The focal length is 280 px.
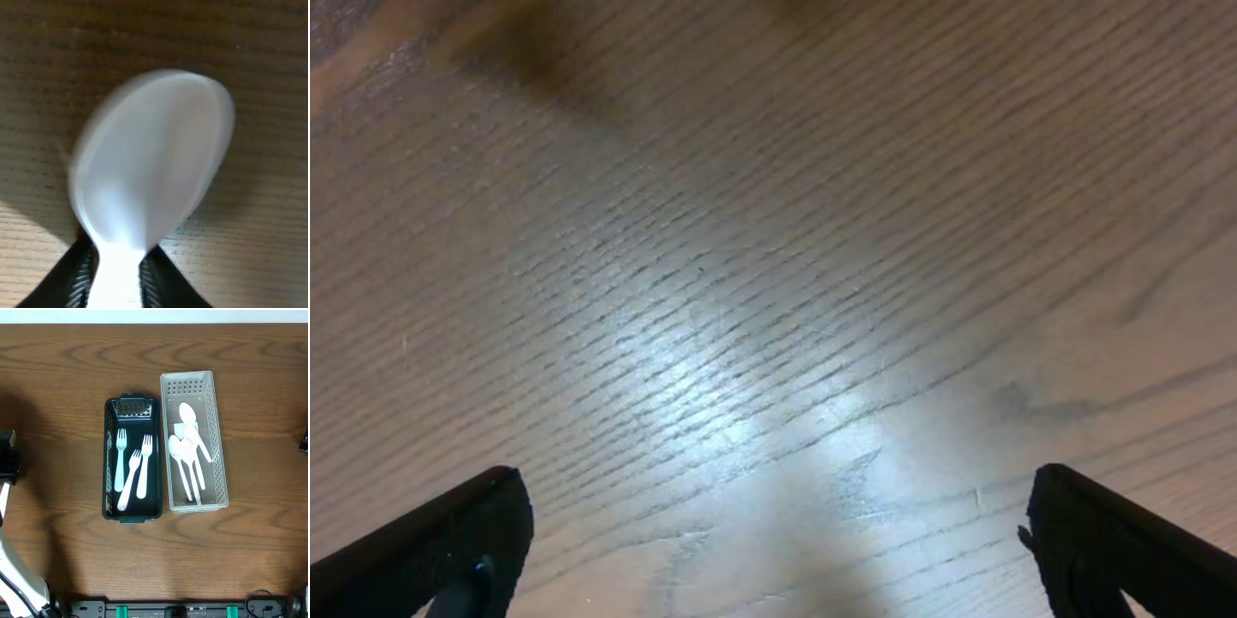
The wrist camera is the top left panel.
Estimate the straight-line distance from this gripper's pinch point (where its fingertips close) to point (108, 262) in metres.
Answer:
0.004

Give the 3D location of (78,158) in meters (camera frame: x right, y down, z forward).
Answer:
(-0.020, 0.001, 0.069)

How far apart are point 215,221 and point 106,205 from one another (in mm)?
36

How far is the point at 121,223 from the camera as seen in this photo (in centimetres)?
8.3

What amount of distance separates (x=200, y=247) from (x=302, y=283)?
51 mm

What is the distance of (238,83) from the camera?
0.064 meters

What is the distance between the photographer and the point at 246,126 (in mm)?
71

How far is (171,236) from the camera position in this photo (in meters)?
0.093

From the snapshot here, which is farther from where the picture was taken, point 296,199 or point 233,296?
point 233,296

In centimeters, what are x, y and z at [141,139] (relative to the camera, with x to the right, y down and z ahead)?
(-0.3, -0.3, 6.7)

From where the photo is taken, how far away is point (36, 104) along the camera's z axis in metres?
0.061

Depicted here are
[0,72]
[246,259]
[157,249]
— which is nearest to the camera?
[0,72]

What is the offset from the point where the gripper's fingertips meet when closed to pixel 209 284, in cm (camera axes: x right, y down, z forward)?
(3.6, 1.8, 1.9)

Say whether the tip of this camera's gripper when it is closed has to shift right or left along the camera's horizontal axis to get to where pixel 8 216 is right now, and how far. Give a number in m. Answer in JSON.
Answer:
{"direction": "left", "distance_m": 0.030}

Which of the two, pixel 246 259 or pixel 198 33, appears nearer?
pixel 198 33

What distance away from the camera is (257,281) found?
11.5cm

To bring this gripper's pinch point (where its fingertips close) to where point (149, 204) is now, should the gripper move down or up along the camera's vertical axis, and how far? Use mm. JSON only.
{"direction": "up", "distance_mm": 19}

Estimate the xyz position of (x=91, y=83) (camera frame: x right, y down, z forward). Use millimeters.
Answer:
(-14, -16, 60)

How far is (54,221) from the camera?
0.277ft

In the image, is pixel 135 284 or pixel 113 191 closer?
pixel 113 191

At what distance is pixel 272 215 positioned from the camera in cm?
9.2

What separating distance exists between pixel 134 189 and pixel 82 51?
3.8cm

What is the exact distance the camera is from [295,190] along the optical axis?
87mm

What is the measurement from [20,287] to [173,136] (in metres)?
0.089

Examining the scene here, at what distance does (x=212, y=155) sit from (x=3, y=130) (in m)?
0.053

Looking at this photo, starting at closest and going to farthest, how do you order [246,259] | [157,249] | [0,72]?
[0,72], [157,249], [246,259]

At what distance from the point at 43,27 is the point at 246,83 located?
0.044 metres
